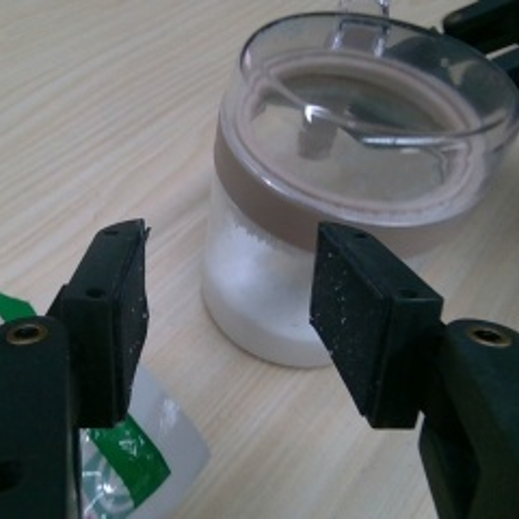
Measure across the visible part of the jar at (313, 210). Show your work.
True span ≈ 13.0 cm
Endpoints: (238, 345), (416, 26)
Apparent span = √((416 - 238)² + (345 - 26)²) = 365 px
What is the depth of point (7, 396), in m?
0.061
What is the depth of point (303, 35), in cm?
15.6
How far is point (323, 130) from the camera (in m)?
0.123
